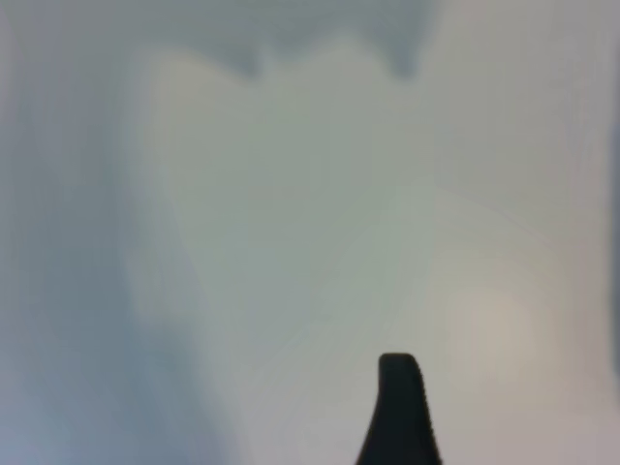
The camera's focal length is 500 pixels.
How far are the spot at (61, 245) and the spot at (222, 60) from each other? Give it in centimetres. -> My estimate is 12.1 centimetres.
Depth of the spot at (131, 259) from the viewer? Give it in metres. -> Close to 0.250 metres.
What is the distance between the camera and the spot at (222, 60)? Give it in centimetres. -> I'd say 22.6 centimetres.
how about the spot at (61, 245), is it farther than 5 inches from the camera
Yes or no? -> yes
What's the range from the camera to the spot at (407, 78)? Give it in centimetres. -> 22.2 centimetres from the camera.
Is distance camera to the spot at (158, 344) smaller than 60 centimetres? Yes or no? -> yes
